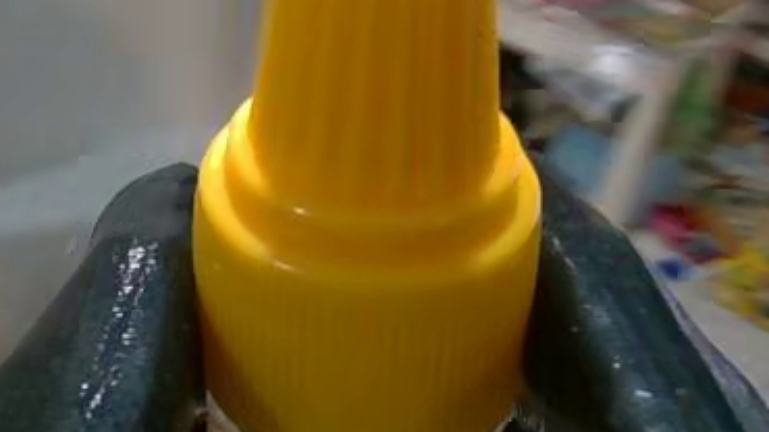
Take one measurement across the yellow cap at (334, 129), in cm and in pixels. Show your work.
Actual span ≈ 2.3 cm
Edges: (230, 123), (518, 141)
Span in pixels = √((518 − 230)² + (141 − 123)²) = 289 px
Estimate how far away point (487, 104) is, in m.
0.062
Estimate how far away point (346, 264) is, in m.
0.061
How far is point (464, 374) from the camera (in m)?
0.067
